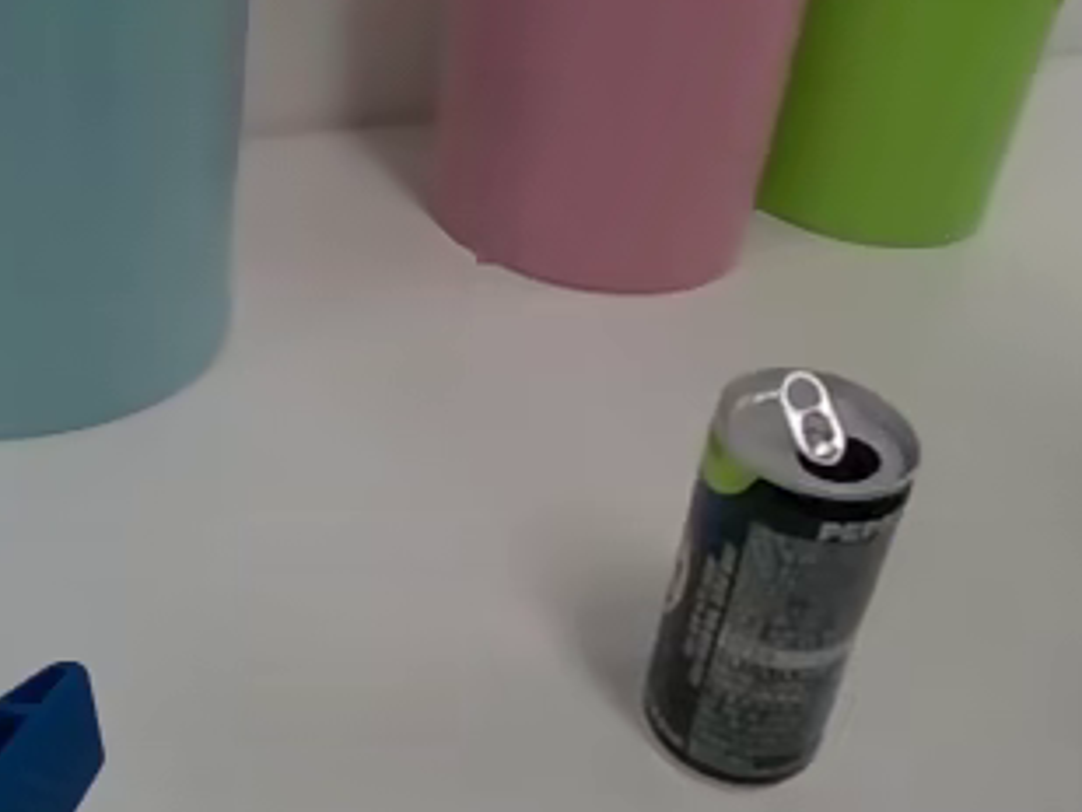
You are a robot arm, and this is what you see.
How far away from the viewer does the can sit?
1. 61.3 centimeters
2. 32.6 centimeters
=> 2
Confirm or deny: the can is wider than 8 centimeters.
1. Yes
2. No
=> 2
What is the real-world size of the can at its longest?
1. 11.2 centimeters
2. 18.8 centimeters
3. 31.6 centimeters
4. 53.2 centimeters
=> 1
